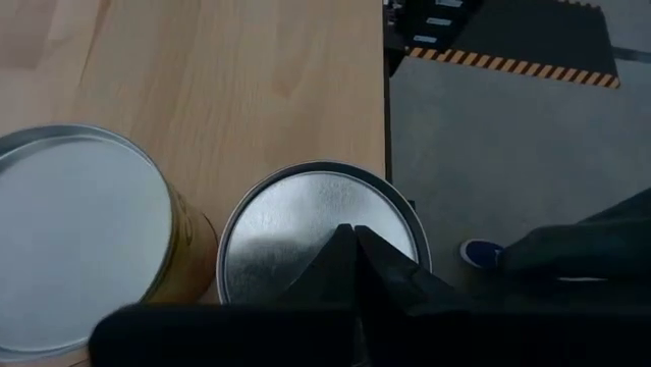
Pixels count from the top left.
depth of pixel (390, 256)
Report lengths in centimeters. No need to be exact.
Roughly 8 centimeters.

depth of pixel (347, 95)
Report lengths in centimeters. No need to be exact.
Roughly 24 centimeters.

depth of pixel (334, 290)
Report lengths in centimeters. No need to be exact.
Roughly 6 centimeters.

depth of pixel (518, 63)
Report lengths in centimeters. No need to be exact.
Roughly 148 centimeters.

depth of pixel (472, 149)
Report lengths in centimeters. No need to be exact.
Roughly 129 centimeters.

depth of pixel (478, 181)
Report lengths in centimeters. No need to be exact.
Roughly 126 centimeters.

